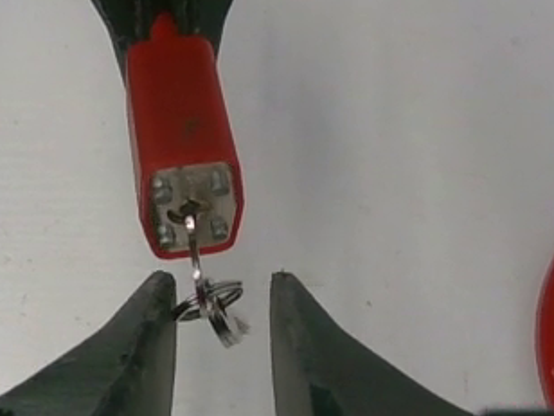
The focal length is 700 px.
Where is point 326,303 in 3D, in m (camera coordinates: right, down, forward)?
(0.021, 0.041, 0.304)

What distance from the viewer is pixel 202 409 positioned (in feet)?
0.935

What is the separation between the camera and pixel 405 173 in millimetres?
327

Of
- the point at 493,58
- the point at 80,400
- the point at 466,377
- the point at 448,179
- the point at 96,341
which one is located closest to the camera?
the point at 80,400

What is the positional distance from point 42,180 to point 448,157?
0.188 m

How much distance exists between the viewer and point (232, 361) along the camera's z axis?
0.960ft

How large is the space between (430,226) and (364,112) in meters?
0.063

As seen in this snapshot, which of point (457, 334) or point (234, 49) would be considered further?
point (234, 49)

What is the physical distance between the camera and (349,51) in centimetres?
34.8

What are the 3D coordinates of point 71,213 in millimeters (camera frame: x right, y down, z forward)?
(-93, 2, 310)

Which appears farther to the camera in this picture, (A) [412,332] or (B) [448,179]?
(B) [448,179]

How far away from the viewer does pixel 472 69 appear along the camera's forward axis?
34.9 centimetres

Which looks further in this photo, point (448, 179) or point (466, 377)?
point (448, 179)

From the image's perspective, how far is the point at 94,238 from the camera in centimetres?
30.7

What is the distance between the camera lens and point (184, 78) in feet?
0.422

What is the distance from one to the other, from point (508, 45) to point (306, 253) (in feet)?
0.490

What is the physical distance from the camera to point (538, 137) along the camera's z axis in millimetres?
338

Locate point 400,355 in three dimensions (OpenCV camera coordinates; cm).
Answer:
(5.1, 6.2, 29.8)

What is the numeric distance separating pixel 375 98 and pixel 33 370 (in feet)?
0.652

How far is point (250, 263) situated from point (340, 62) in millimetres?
112

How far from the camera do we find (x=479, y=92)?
0.344 meters

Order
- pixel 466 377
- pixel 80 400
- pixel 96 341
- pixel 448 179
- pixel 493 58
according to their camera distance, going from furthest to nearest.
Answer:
1. pixel 493 58
2. pixel 448 179
3. pixel 466 377
4. pixel 96 341
5. pixel 80 400

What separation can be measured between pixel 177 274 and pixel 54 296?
5.4cm
